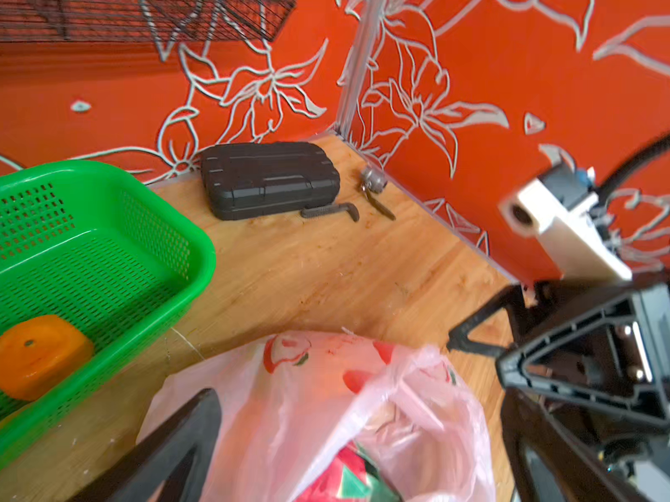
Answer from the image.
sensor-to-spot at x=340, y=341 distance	36 cm
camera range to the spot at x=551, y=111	50 cm
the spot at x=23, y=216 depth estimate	39 cm
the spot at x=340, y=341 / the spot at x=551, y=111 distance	56 cm
